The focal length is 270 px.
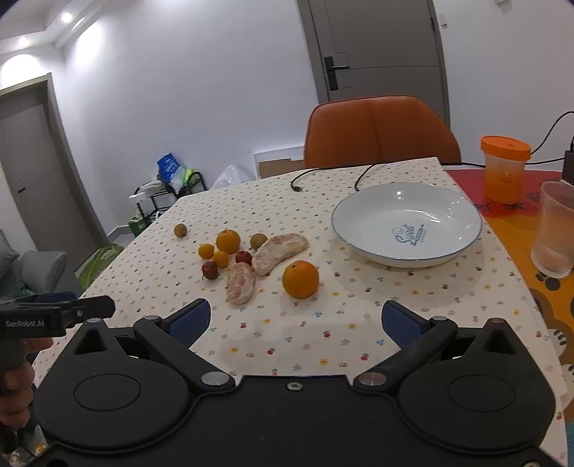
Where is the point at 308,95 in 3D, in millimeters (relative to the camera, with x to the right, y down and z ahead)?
(93, -941, 1595)

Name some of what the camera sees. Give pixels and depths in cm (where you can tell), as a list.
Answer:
- big orange (300, 279): 28.7 cm
- white bowl (362, 204): 40.6 cm
- clear cup (554, 230)
- orange-lidded jar (505, 168): 33.9 cm

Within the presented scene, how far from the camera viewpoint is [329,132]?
692 mm

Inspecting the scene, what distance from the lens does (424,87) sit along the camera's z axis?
1.407 metres

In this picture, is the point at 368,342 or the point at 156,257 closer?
the point at 368,342

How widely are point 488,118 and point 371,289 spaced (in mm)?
1293

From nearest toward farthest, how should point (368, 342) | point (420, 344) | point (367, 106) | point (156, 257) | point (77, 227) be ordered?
point (420, 344) → point (368, 342) → point (156, 257) → point (367, 106) → point (77, 227)

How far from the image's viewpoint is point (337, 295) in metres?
0.292

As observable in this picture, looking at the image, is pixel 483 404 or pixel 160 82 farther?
pixel 160 82

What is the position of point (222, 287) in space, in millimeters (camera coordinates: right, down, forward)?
(-96, 66, 344)

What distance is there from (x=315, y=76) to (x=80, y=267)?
282.8 centimetres

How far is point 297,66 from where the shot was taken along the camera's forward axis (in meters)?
1.499

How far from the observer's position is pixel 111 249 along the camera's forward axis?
2.290 metres

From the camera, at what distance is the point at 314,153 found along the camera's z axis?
0.677 meters

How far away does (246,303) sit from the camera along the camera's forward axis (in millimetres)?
307

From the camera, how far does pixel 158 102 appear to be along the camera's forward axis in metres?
1.737

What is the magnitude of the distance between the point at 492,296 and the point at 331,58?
5.587 feet

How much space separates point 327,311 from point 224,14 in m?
1.995
